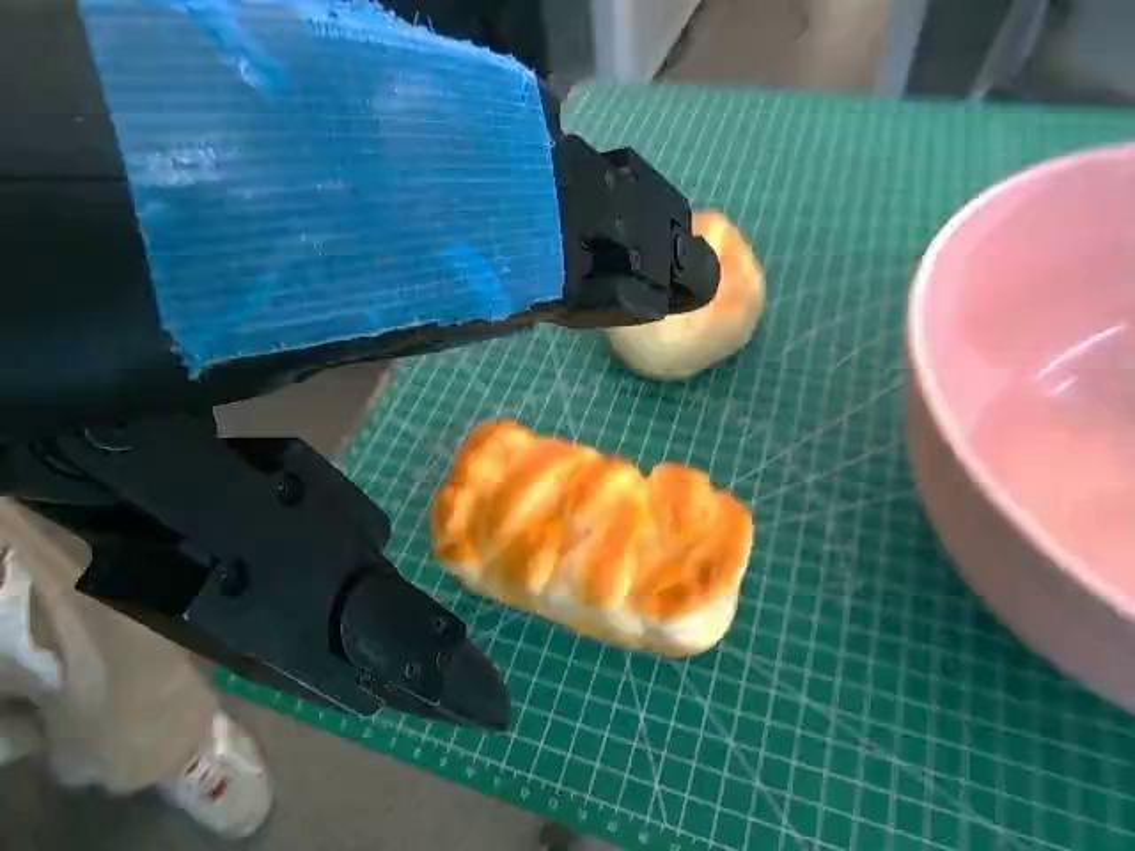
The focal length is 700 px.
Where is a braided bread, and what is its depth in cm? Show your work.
Location: (596, 555)
Edges: (435, 500), (741, 579)
Apparent size = sqrt((741 - 435)**2 + (579 - 500)**2) = 316 px
True size ~ 10.5 cm
Depth = focal length * true size / apparent size = 700 * 10.5 / 316 = 23.3 cm
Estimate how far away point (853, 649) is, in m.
0.235
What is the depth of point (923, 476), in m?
0.201
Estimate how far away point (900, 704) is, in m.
0.222
